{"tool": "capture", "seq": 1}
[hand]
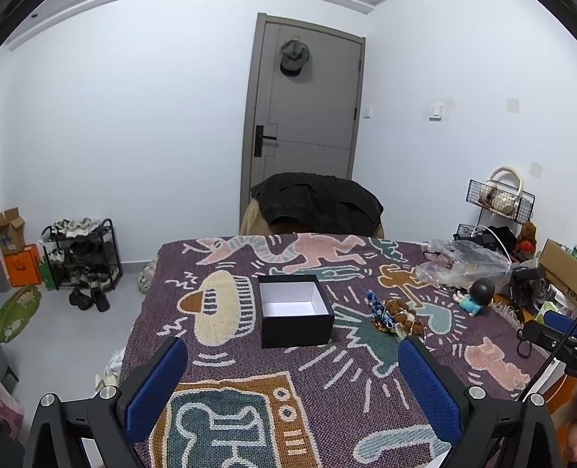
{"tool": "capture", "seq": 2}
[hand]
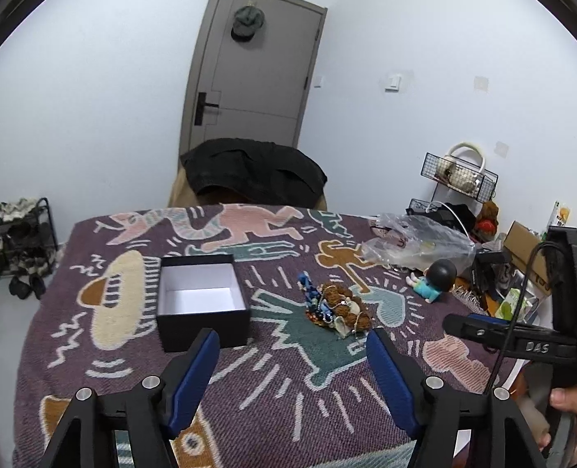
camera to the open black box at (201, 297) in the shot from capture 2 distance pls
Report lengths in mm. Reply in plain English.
Estimated at 337 mm.

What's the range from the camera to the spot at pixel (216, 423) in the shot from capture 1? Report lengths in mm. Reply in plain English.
Around 213 mm.

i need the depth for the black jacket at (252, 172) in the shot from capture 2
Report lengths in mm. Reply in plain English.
It's roughly 791 mm from the lens.

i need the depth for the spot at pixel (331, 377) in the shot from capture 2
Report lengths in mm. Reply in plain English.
It's roughly 252 mm from the lens.

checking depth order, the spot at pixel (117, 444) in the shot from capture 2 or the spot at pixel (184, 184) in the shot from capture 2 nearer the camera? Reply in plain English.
The closer one is the spot at pixel (117, 444) in the shot from capture 2.

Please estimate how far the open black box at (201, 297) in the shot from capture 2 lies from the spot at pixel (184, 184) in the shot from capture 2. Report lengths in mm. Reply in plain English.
About 477 mm.

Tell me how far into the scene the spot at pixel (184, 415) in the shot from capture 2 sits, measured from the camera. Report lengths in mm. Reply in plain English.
I'd estimate 62 mm.

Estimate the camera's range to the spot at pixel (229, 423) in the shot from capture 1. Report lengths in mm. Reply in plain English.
Close to 216 mm.

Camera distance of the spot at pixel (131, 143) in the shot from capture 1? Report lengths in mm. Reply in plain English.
I'd estimate 1467 mm.

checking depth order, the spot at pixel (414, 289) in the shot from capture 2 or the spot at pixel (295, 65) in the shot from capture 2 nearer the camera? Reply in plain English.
The spot at pixel (414, 289) in the shot from capture 2 is closer to the camera.

